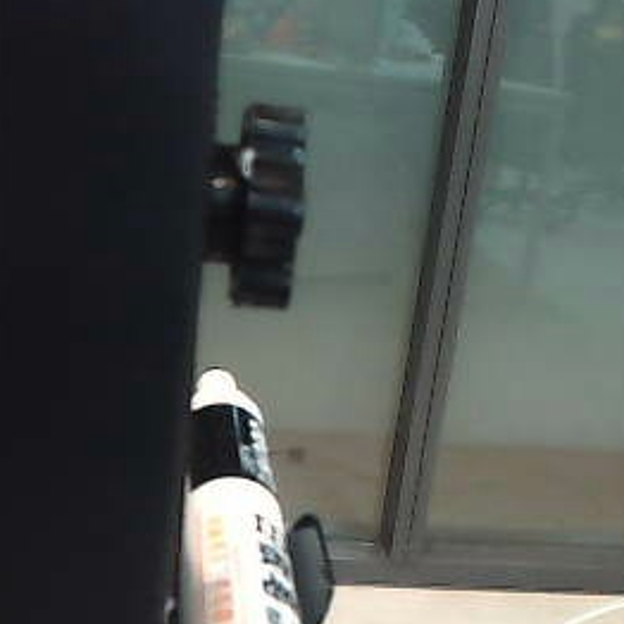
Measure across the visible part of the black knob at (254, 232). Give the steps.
Actual size ≈ 2.1 cm
Edge pixels: (252, 305), (259, 103)
Size in pixels = √((259 − 252)² + (305 − 103)²) = 202 px
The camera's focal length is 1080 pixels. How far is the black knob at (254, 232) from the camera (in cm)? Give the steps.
Distance = focal length × actual size / size in pixels = 1080 × 2.1 / 202 = 11.2 cm
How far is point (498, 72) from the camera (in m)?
1.550
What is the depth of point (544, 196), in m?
1.646
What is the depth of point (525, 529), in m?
1.869
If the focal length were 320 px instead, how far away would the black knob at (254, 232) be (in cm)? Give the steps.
Distance = focal length × actual size / size in pixels = 320 × 2.1 / 202 = 3.3 cm
